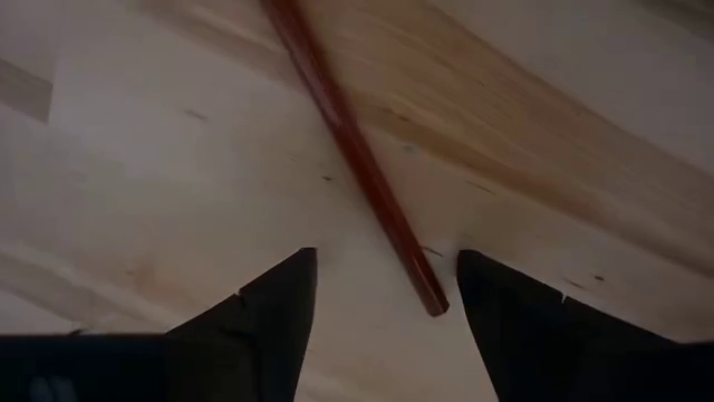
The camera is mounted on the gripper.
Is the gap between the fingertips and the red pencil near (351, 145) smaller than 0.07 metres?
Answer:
yes
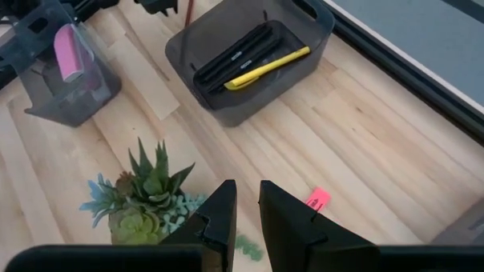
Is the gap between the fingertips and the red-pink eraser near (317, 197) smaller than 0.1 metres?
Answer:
no
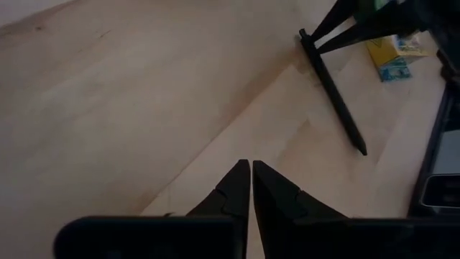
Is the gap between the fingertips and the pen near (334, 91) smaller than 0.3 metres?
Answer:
yes
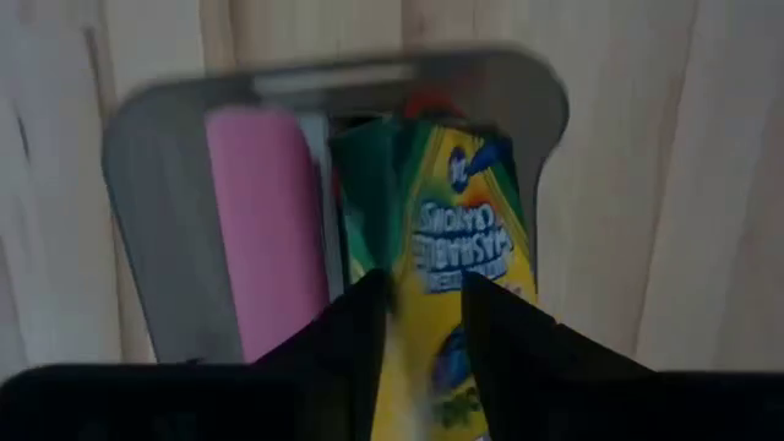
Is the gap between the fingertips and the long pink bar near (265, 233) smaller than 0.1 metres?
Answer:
yes
